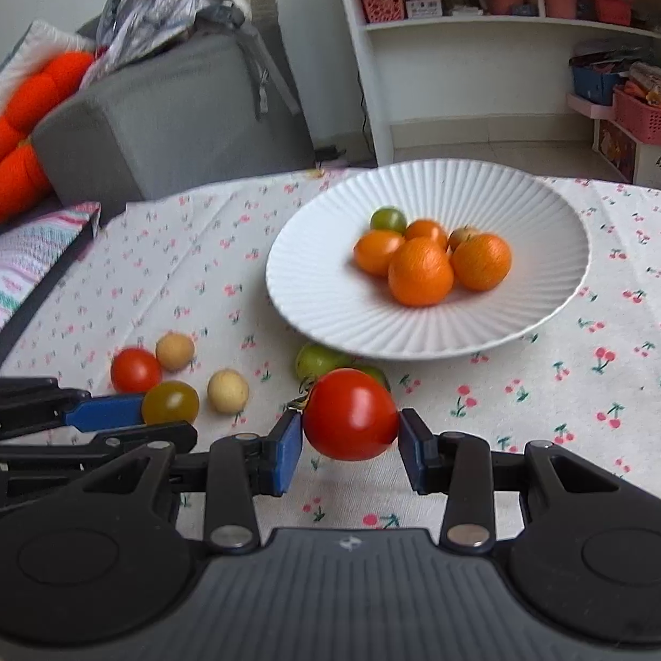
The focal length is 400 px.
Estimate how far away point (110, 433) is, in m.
0.15
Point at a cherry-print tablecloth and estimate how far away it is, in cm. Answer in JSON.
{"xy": [649, 370], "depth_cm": 18.0}
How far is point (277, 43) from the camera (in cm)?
89.0
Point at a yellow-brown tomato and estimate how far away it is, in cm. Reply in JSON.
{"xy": [169, 403], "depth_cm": 18.3}
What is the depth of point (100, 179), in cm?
46.8
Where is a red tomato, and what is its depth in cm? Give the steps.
Pixel: (350, 414)
Edges: (350, 368), (350, 461)
Apparent size = 461 − 368 = 93 px
Actual size ≈ 3.3 cm
Depth = focal length × actual size / apparent size = 400 × 3.3 / 93 = 14.2 cm
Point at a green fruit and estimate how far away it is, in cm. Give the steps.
Pixel: (387, 220)
Edges: (371, 216), (407, 222)
Apparent size = √((407 − 371)² + (222 − 216)²) = 36 px
Actual size ≈ 2.6 cm
Depth = focal length × actual size / apparent size = 400 × 2.6 / 36 = 28.9 cm
